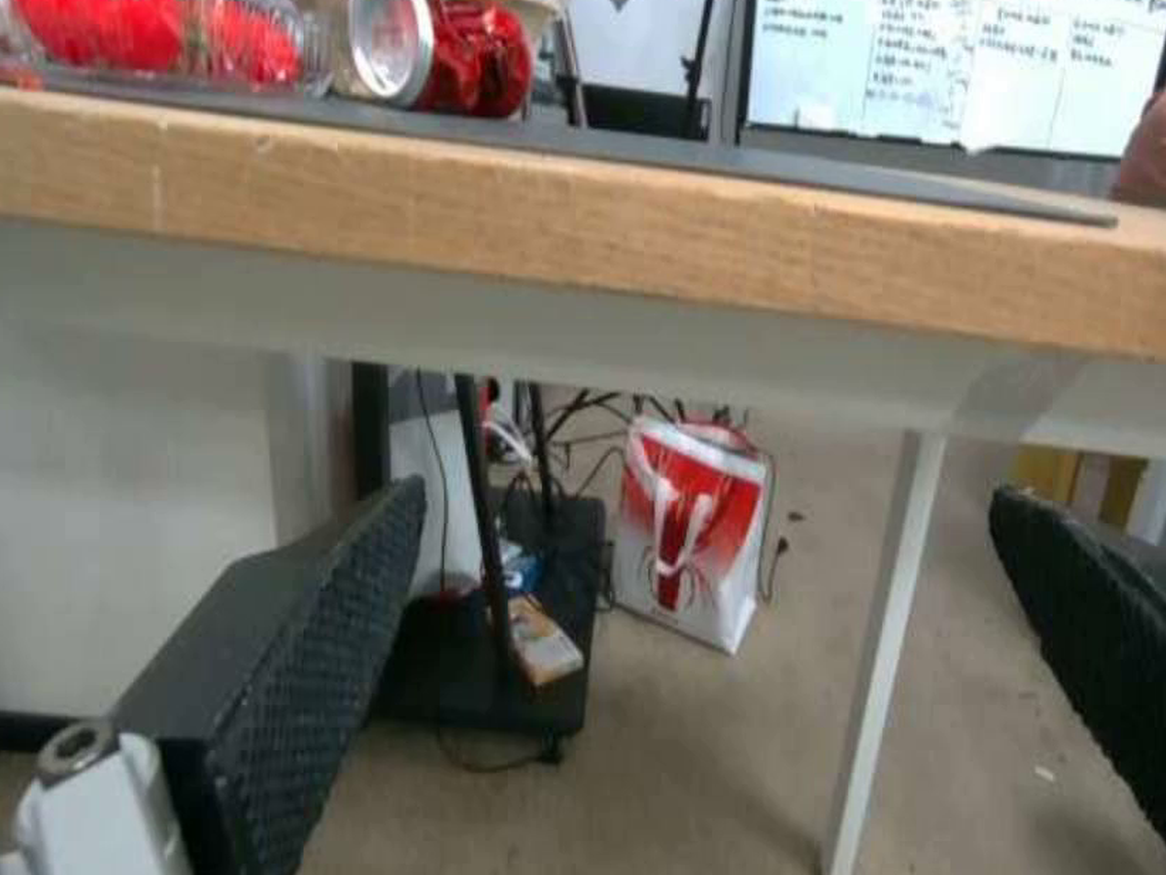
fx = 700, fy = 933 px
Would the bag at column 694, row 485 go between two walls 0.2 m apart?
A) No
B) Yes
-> A
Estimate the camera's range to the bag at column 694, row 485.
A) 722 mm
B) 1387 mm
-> B
